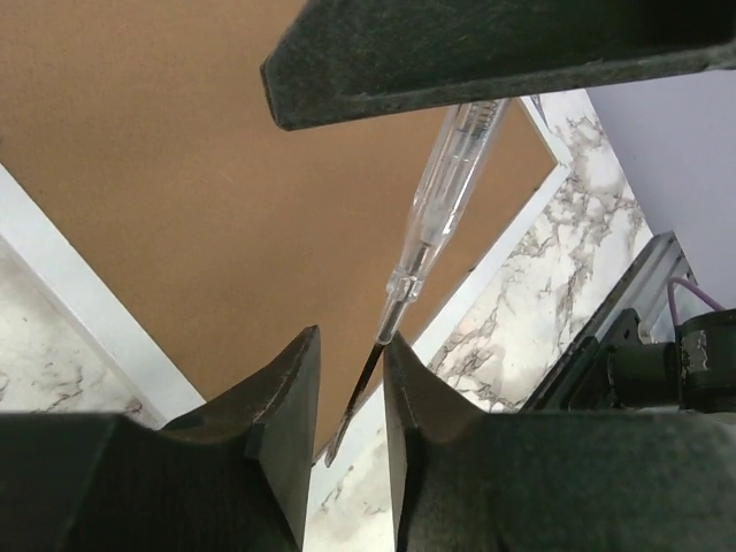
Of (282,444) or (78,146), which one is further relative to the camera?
(78,146)

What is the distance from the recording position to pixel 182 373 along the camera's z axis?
0.213 m

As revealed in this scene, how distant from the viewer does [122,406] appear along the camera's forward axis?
0.214 m

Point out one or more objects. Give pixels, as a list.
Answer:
- clear-handled screwdriver (443, 190)

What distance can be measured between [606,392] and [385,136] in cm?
33.3

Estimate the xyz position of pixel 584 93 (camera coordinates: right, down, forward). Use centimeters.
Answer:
(29.0, -25.6, 60.8)

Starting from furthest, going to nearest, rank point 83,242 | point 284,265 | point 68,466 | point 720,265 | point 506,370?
point 720,265
point 506,370
point 284,265
point 83,242
point 68,466

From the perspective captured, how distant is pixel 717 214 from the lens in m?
0.603

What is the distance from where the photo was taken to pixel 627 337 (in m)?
0.503

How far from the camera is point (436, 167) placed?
10.4cm

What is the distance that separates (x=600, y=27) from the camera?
0.078 m

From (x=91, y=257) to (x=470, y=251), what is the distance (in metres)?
0.258

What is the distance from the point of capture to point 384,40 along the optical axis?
78mm

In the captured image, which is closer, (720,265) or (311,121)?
(311,121)

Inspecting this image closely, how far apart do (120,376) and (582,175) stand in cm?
53.4

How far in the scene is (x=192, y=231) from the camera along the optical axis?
0.233 meters

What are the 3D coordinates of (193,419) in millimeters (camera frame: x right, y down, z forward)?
(-30, 23, 76)

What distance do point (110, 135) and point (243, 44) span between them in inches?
4.20
